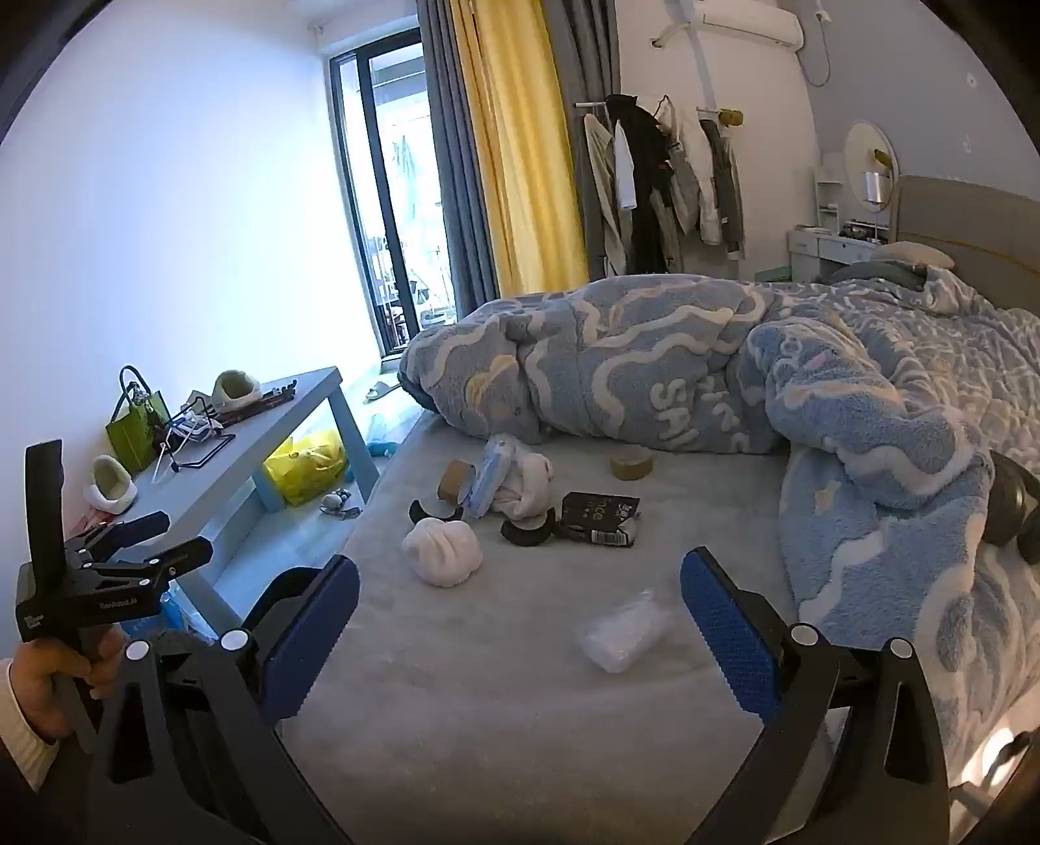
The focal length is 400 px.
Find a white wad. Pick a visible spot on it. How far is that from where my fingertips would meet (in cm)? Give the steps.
Where the fingertips would meet: at (521, 548), depth ≈ 12.9 cm
White wad: at (444, 553), depth ≈ 29.4 cm
Ahead = object depth - fingertip depth = 29.4 - 12.9 = 16.5 cm
Right of the fingertips ≈ -5.8 cm
Down from the fingertips ≈ 5.2 cm
Total distance = √(ahead² + right² + down²) = √(16.5² + (-5.8)² + 5.2²) = 18.2 cm
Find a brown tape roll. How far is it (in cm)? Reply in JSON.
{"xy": [632, 465], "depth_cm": 41.5}
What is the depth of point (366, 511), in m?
0.440
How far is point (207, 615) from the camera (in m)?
0.476
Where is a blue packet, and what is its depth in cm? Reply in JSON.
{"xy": [488, 478], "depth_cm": 36.7}
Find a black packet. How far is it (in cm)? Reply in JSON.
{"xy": [598, 518], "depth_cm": 34.3}
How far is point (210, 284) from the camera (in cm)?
101.9
